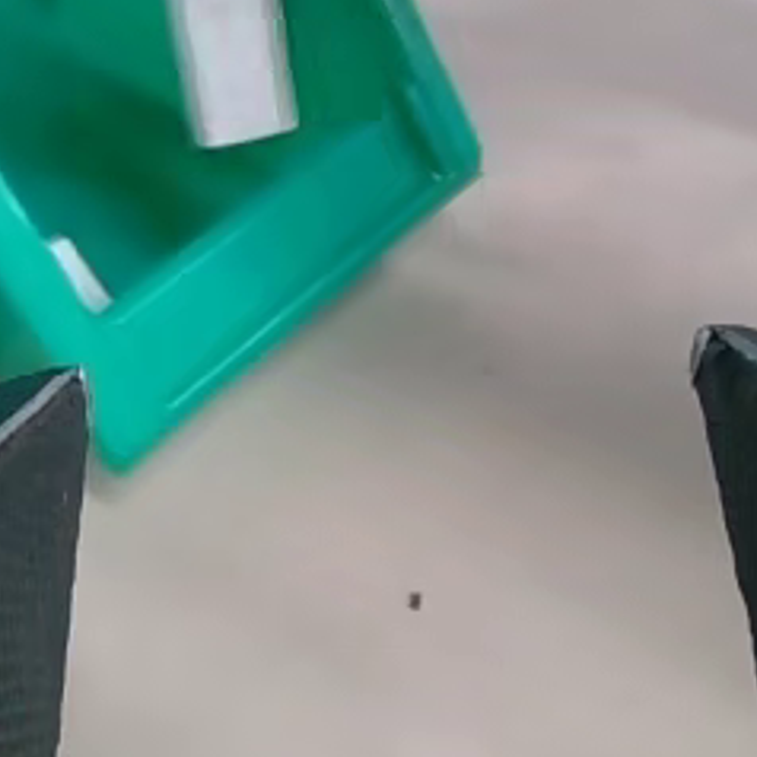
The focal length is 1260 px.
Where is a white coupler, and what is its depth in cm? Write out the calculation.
Pixel: (224, 42)
Endpoints: (172, 37), (285, 17)
Size in pixels = √((285 − 172)² + (37 − 17)²) = 115 px
Real size ≈ 2.1 cm
Depth = focal length × real size ÷ size in pixels = 1260 × 2.1 ÷ 115 = 23.0 cm
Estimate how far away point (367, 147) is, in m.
0.282
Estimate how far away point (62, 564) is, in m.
0.092
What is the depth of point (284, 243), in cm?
27.0
